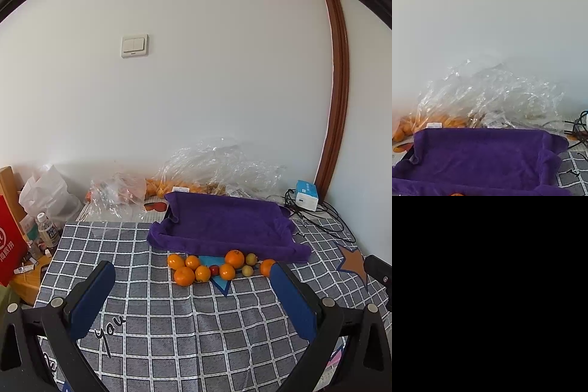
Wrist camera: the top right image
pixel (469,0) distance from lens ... 59.9cm
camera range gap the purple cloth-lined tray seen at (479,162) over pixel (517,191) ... 13.9cm
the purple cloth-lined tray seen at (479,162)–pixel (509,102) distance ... 20.0cm
